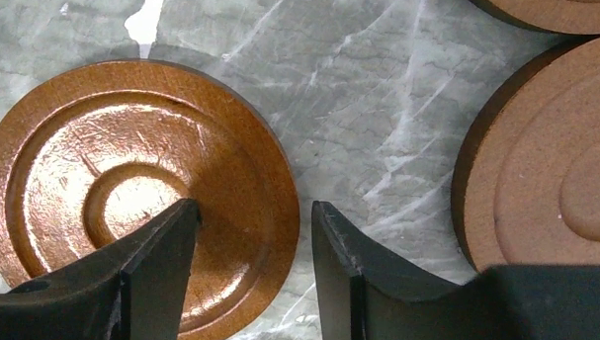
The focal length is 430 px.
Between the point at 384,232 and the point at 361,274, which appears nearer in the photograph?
the point at 361,274

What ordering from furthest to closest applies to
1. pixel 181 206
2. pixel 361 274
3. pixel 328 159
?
pixel 328 159, pixel 181 206, pixel 361 274

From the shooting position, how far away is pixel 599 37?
137 mm

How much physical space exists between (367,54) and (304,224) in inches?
2.54

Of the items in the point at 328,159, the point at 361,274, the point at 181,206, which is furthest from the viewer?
the point at 328,159

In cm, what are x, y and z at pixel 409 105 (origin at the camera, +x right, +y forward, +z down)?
(3.7, 15.0, -2.2)

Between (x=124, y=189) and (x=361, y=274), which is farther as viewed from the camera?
(x=124, y=189)

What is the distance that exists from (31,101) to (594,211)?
0.646ft

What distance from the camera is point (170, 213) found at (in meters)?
0.122

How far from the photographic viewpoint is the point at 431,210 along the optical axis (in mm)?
163

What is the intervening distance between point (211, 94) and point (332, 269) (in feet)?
0.225

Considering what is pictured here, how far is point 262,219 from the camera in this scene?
0.494 ft

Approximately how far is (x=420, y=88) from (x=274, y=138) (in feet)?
0.174

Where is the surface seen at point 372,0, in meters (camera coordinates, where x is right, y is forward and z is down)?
(0.023, 0.138, -0.055)

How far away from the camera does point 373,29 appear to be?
141mm

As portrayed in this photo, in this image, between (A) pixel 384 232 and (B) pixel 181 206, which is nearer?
(B) pixel 181 206

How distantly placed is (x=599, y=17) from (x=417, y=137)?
0.064 metres

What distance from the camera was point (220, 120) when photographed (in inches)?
5.40

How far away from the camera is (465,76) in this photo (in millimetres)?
148

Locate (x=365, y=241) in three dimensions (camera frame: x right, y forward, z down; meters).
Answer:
(0.015, 0.102, 0.017)

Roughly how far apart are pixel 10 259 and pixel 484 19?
0.599 feet

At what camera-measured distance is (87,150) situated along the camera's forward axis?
14.0 cm

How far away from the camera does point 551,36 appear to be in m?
0.146
